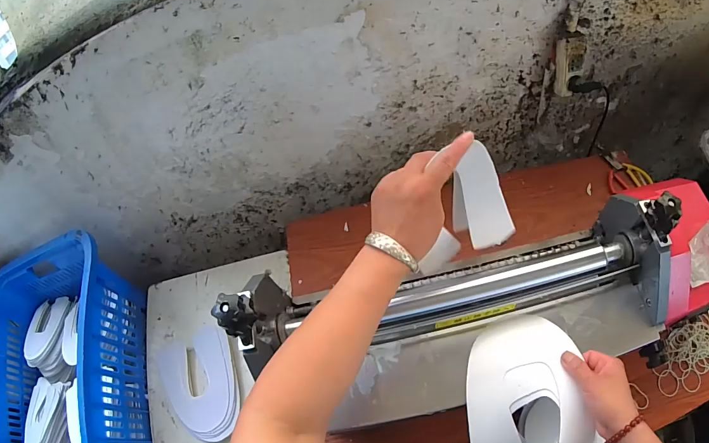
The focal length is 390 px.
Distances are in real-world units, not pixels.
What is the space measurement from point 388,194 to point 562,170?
22.67 inches

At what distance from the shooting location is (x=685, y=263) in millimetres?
379

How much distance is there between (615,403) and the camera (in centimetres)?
31.0

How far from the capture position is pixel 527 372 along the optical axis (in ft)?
1.281

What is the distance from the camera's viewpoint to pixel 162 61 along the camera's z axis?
55.7cm

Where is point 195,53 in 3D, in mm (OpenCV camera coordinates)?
(-272, -273, 563)

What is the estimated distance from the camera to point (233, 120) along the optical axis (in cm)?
70.2

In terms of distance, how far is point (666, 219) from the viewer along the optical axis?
344mm

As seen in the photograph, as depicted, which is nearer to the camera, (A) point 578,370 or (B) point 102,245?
(A) point 578,370

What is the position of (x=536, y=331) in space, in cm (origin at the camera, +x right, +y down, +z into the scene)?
(21.7, 13.4, 42.2)

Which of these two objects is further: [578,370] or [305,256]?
[305,256]

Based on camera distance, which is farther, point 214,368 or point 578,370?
point 214,368

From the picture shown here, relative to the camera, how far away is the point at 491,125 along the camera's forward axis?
2.711 ft

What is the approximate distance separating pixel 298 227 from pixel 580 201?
605 millimetres

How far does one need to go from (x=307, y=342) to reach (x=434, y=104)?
57.3cm

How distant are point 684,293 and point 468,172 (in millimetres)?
353

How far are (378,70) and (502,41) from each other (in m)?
0.238

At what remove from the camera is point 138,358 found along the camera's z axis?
73.1 centimetres

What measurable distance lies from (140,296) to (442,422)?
0.745 meters

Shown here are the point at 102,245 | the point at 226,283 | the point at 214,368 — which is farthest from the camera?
the point at 102,245

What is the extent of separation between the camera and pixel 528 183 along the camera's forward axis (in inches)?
30.32

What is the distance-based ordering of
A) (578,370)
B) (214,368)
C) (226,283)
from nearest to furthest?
(578,370), (214,368), (226,283)

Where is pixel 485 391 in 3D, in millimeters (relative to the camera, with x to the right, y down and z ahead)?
(145, 197, 400)
